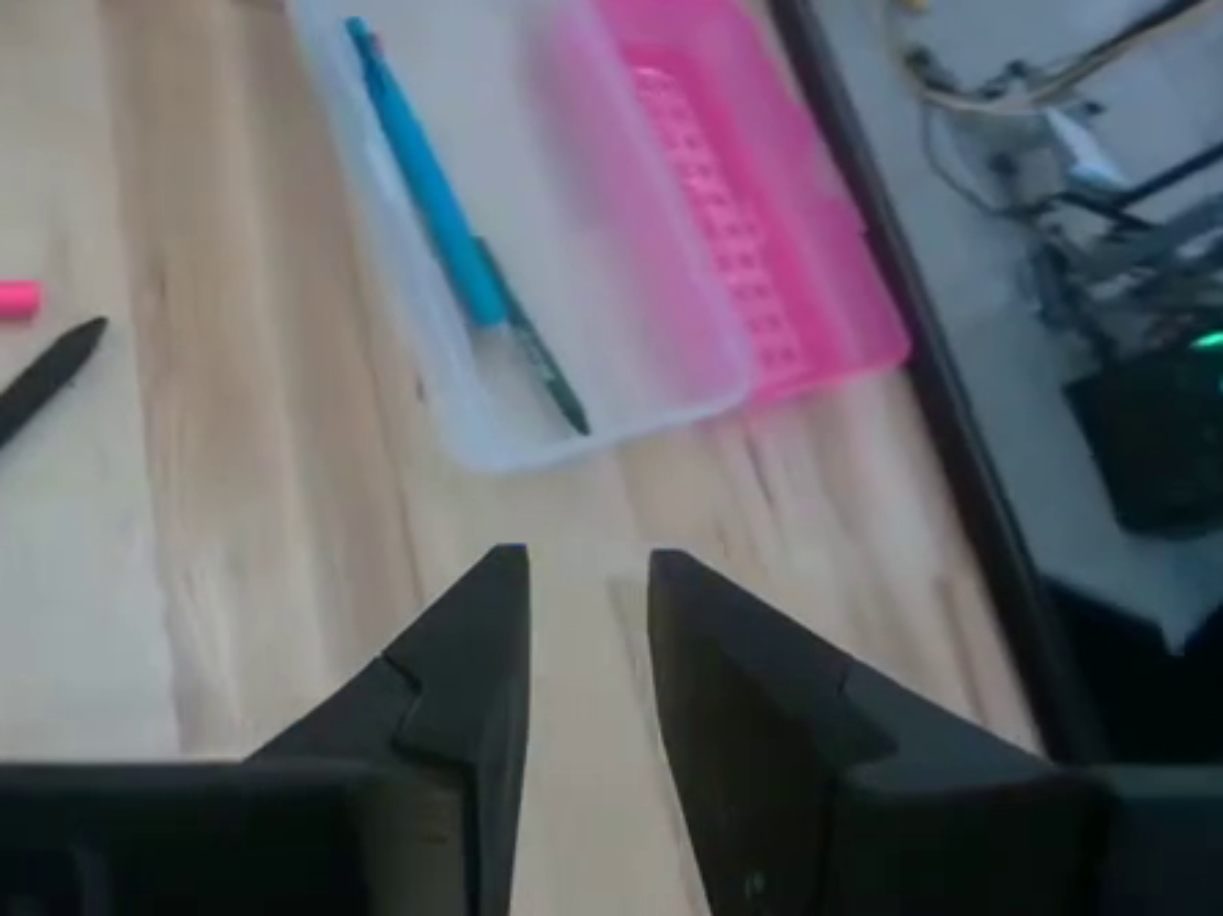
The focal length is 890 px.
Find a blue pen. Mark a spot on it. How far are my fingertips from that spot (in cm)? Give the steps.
Where the fingertips would meet: at (594, 580), depth ~ 10.9 cm
Blue pen: at (429, 185), depth ~ 33.1 cm
Ahead = object depth - fingertip depth = 33.1 - 10.9 = 22.2 cm
Right of the fingertips ~ -4.0 cm
Down from the fingertips ~ -10.9 cm
Straight-line distance = sqrt(ahead**2 + right**2 + down**2) = sqrt(22.2**2 + (-4.0)**2 + (-10.9)**2) = 25.1 cm
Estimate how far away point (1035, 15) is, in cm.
355.5
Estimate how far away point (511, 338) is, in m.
0.334
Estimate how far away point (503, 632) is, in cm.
8.0
